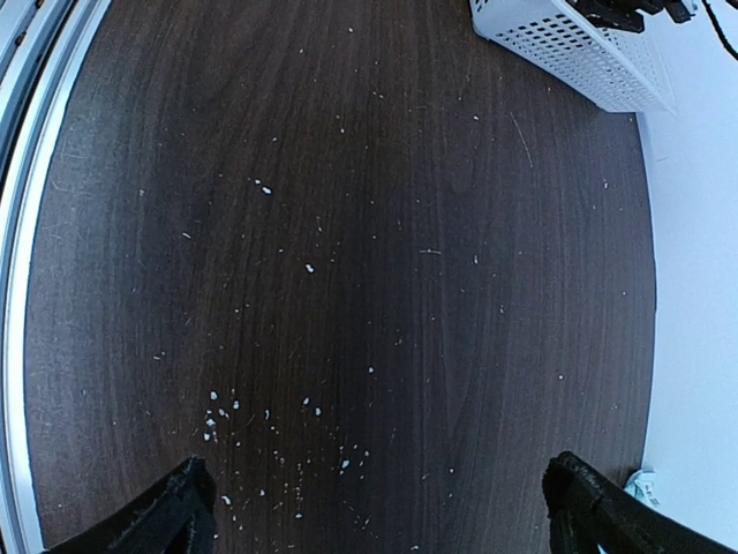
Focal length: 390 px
Prompt: If you measured straight from the surface at (460,322) to the surface at (140,271) with a ruler, what would you get?
(A) 0.44 meters
(B) 0.21 meters
Response: (B)

Prompt: If you measured straight from the surface at (270,307) to the surface at (391,373) with a ruler, what would you get?
(A) 0.09 meters
(B) 0.05 meters
Response: (A)

Prompt: If you measured straight from the surface at (249,43) to the surface at (118,262) with a ruler, what would you get?
(A) 0.23 meters
(B) 0.15 meters
(C) 0.11 meters
Response: (B)

